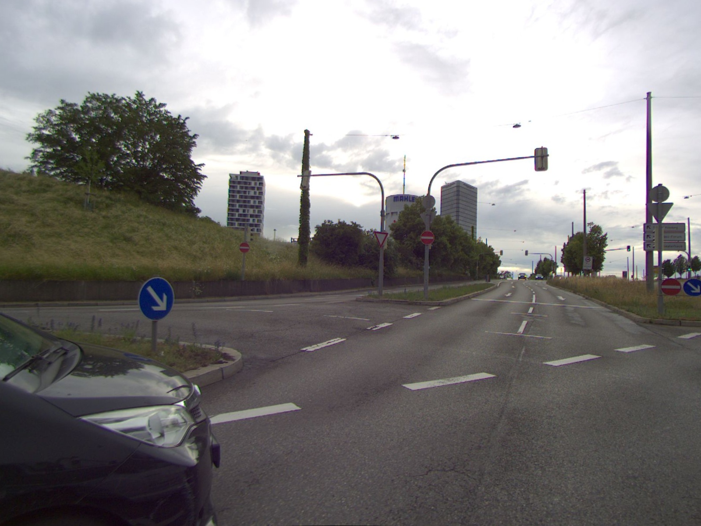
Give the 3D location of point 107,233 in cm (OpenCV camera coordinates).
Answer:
(-1408, -161, 2466)

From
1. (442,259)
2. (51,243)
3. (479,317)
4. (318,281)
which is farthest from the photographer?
(442,259)

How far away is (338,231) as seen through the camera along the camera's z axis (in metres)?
36.5

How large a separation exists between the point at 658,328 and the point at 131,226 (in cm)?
2753

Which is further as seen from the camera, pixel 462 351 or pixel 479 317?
pixel 479 317

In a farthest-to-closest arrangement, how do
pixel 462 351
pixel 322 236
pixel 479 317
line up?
pixel 322 236, pixel 479 317, pixel 462 351

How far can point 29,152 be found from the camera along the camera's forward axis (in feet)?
113

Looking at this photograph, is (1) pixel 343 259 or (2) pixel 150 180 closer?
(1) pixel 343 259

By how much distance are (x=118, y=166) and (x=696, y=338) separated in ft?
143

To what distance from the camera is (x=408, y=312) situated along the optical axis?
560 inches

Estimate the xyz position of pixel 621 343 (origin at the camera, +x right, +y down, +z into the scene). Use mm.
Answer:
(5897, 1684, 9530)

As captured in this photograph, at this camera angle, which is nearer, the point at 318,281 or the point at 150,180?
the point at 318,281

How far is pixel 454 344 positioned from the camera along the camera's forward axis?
868 cm

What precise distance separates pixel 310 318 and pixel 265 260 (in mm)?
18443

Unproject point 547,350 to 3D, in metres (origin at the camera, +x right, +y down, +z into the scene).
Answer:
(3.79, 1.60, 8.35)

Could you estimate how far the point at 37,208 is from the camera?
24797mm

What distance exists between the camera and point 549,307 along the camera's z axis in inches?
709

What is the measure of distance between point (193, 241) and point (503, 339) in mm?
23917

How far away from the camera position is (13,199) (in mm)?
25088

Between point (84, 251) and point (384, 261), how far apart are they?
85.9 feet

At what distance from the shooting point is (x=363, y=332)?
9.79 meters

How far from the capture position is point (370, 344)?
846 cm

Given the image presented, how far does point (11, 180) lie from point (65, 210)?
5045 millimetres
